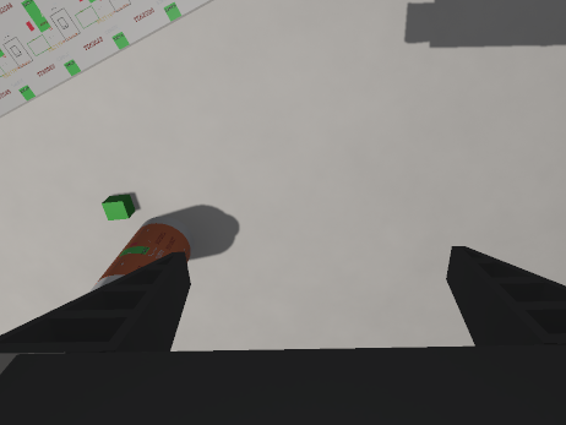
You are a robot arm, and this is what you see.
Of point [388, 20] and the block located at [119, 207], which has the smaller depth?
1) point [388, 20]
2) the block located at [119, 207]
1) point [388, 20]
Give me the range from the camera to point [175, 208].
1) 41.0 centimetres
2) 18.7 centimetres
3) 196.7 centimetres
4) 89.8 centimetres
1) 41.0 centimetres
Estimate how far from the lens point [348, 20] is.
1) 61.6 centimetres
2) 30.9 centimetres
2) 30.9 centimetres
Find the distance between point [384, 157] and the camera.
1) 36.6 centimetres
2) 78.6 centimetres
1) 36.6 centimetres
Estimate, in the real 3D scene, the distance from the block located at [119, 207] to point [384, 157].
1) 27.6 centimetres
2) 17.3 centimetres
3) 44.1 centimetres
1) 27.6 centimetres
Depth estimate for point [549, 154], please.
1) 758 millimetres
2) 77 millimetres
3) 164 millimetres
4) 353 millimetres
4) 353 millimetres
